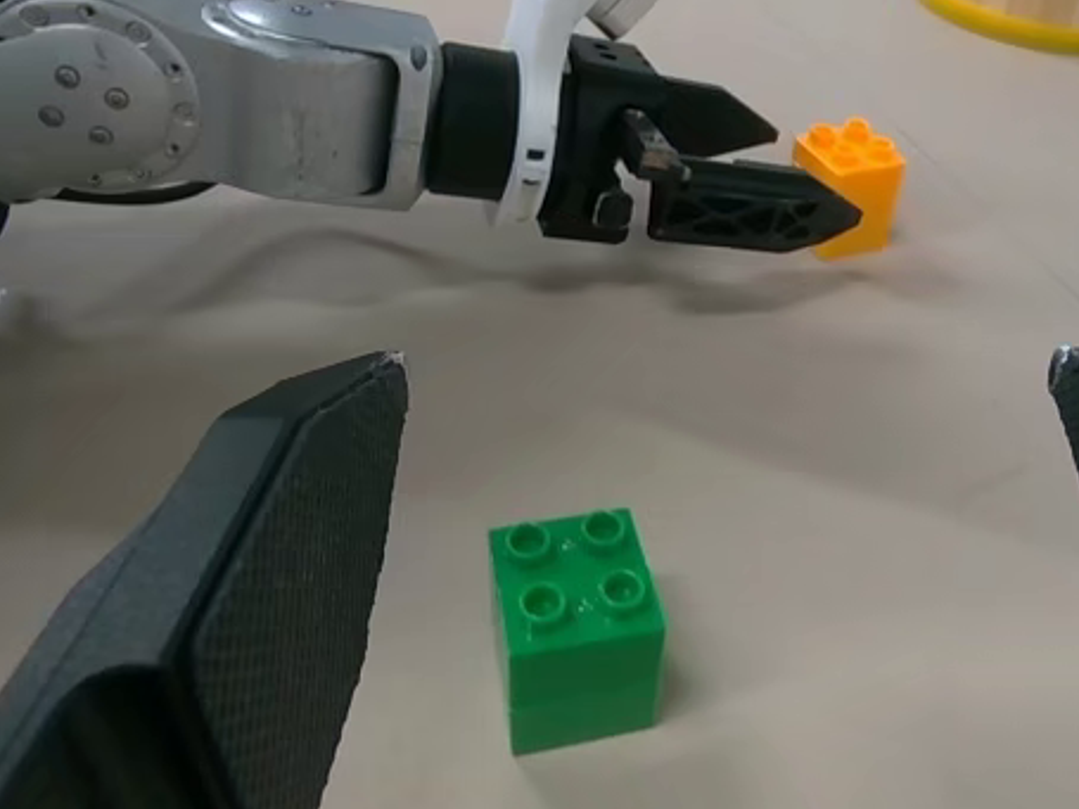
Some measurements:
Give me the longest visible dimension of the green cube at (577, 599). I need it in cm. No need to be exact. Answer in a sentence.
The real-world length of the green cube at (577, 599) comes to approximately 5 cm.
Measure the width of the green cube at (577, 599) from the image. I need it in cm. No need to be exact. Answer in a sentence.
The green cube at (577, 599) is approximately 3 cm in width.
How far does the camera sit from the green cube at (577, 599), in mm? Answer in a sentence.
The green cube at (577, 599) sits 190 mm from the camera.
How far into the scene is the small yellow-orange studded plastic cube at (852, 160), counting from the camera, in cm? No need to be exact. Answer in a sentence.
The camera is separated from the small yellow-orange studded plastic cube at (852, 160) by 35 cm.
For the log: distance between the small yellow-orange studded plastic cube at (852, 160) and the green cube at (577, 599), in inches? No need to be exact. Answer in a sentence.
The small yellow-orange studded plastic cube at (852, 160) and the green cube at (577, 599) sit about 8 in from each other.
